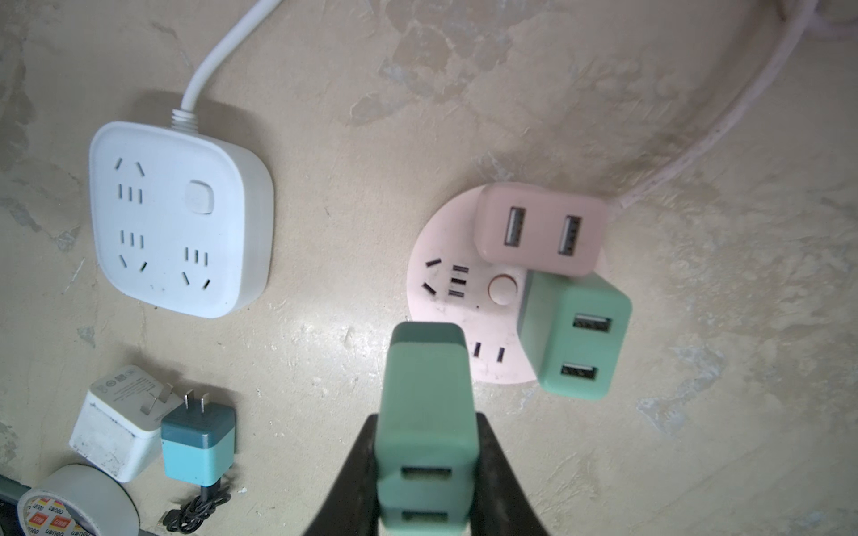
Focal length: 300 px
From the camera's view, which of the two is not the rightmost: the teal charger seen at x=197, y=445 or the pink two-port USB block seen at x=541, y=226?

the teal charger

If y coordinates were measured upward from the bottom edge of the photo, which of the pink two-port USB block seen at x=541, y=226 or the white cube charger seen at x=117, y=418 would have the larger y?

the pink two-port USB block

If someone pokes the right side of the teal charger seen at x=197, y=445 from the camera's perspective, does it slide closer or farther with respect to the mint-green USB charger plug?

farther

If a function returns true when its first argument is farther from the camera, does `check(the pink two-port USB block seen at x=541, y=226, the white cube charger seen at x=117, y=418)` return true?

no

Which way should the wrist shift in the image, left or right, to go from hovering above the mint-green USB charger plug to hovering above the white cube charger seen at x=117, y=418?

left

